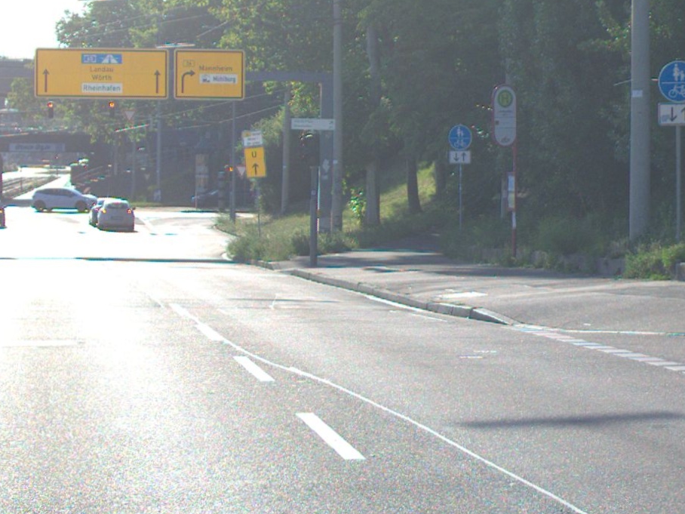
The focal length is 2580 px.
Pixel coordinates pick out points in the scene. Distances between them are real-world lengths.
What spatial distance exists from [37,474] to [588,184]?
4175 cm

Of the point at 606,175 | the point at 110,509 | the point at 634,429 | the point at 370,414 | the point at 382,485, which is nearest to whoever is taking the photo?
the point at 110,509

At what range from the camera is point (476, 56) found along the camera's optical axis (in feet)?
218

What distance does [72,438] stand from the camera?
15.7m

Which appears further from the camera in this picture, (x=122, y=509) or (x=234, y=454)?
(x=234, y=454)

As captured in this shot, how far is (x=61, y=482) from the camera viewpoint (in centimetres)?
1337

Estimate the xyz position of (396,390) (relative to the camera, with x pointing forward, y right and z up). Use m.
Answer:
(19.18, 0.40, -0.98)

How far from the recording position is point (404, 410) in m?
17.4

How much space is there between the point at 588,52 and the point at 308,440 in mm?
37363

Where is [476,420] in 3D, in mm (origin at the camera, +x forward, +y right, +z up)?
(16715, 863, -1046)

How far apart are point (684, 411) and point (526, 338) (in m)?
9.40

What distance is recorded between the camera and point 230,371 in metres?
21.3

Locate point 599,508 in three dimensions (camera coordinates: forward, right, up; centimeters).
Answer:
(1211, 120, -117)

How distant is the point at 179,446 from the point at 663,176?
1137 inches

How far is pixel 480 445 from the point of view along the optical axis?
15.1 meters

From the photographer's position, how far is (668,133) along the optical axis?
142ft

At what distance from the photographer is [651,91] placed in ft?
143

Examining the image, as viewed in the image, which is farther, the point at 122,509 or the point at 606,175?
the point at 606,175

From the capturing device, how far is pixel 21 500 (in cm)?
1272

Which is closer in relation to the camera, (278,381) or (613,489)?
(613,489)

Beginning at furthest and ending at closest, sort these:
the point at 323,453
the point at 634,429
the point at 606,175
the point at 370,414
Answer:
the point at 606,175
the point at 370,414
the point at 634,429
the point at 323,453

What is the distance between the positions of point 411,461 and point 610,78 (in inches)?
1493

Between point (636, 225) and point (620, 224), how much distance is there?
88 centimetres
